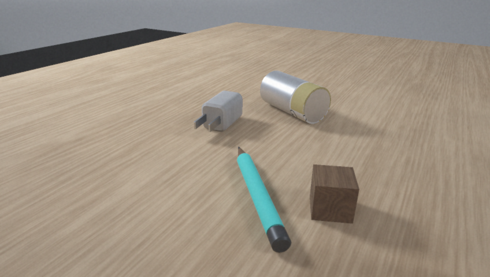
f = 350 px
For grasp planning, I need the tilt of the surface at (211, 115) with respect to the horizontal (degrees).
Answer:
90
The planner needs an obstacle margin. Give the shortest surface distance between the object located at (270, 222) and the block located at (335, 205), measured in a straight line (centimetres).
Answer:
1.9
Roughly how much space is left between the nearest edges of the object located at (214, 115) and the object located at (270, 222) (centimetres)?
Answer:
2.8
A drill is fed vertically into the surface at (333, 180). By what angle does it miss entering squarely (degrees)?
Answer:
0
